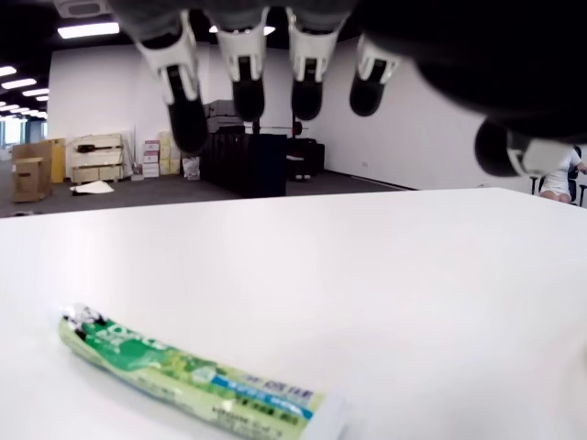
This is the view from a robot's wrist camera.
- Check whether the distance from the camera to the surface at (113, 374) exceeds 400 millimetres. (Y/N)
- N
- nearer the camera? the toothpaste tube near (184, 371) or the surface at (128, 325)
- The toothpaste tube near (184, 371) is nearer the lens.
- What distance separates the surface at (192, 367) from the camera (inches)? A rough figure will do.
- Roughly 6 inches from the viewpoint.
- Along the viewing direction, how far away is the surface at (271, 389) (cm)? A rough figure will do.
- Depth: 14 centimetres.
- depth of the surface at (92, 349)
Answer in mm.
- 152 millimetres or so.
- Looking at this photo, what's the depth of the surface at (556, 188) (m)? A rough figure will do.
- About 2.40 metres from the camera.
